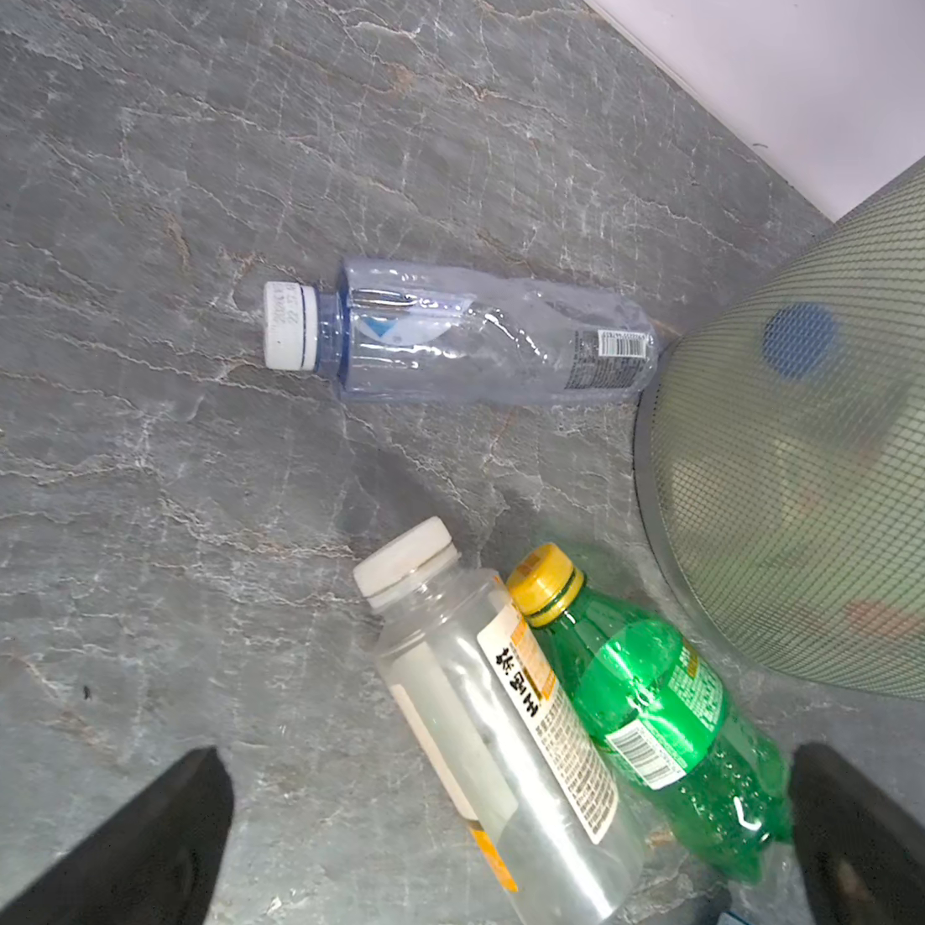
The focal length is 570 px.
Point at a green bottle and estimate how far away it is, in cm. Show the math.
Location: (657, 712)
Edge pixels: (525, 559), (770, 841)
Size in the image = √((770 − 525)² + (841 − 559)²) = 374 px
Physical size ≈ 15.2 cm
Depth = focal length × physical size / size in the image = 570 × 15.2 / 374 = 23.2 cm
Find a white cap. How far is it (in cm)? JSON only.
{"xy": [288, 299], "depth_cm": 21.7}
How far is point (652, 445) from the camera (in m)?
0.31
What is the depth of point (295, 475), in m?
0.24
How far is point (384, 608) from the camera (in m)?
0.21
